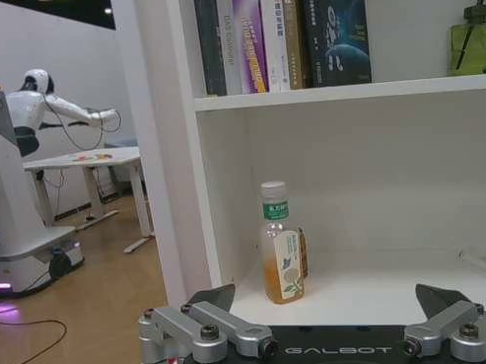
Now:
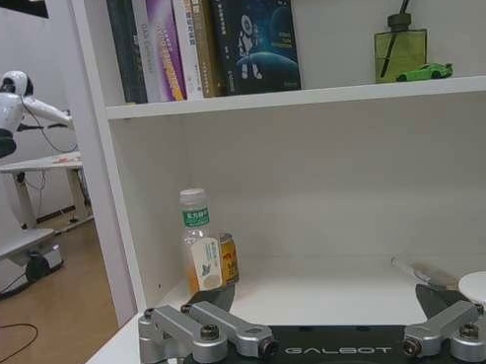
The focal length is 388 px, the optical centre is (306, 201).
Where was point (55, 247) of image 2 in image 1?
[76, 244]
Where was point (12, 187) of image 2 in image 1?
[32, 185]
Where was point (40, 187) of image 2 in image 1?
[59, 185]
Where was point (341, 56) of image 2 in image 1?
[413, 49]
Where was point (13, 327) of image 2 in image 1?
[41, 324]
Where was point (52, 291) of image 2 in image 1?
[76, 288]
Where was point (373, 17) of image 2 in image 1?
[447, 9]
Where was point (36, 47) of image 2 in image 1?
[52, 46]
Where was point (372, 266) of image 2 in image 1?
[439, 260]
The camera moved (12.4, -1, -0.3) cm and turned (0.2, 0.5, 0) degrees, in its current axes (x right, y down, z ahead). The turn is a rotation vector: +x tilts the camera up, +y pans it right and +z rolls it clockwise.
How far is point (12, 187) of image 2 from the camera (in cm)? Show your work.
In image 1: (32, 185)
Lens distortion: too large to triangulate
Estimated depth ≈ 318.0 cm
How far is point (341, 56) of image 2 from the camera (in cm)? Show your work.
In image 1: (413, 49)
Lens distortion: small
Without the rotation = (413, 49) rotated by (-0.2, -0.5, 0) degrees = (409, 51)
Shift in x = 409 - 341 = 68 px
Pixels from centre = 409 - 306 = 103 px
Depth = (focal length * move right - pixels from centre * move ahead) / shift = (388 * 12.4 - 103 * (-0.3)) / 68 = (4811.2 - (-30.9)) / 68 = 4842.1 / 68 = 71.2 cm
